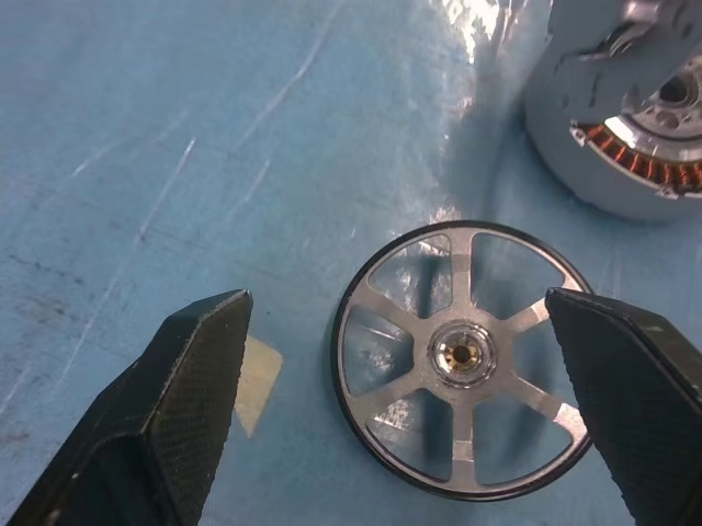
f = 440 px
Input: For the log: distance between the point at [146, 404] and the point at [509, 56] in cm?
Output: 19.9 centimeters or so.
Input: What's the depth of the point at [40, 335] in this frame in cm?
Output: About 14.5 centimeters from the camera.
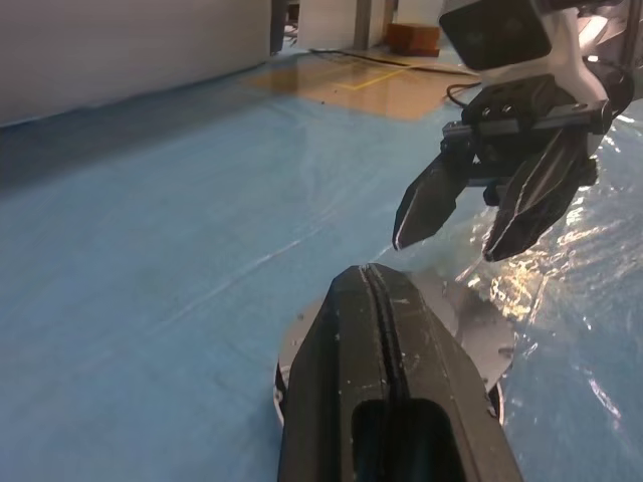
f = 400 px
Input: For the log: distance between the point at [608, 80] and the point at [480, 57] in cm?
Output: 7.0 centimeters or so.
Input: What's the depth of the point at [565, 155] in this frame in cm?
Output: About 17.5 centimeters from the camera.
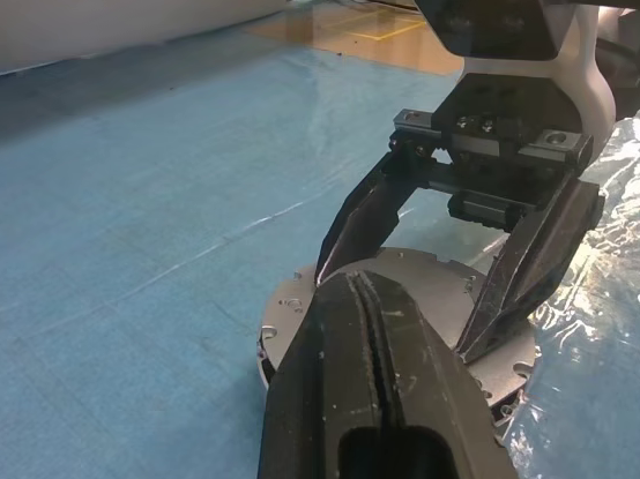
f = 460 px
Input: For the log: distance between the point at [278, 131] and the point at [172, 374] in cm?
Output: 25.7 centimeters or so.
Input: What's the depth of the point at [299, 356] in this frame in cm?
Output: About 7.0 centimeters from the camera.
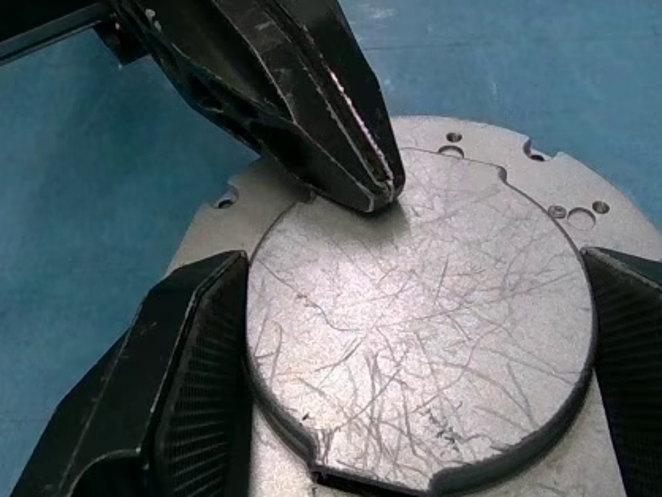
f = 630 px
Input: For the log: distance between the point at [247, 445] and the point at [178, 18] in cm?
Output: 6.8 centimeters or so.
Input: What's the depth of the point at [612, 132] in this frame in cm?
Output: About 16.5 centimeters from the camera.
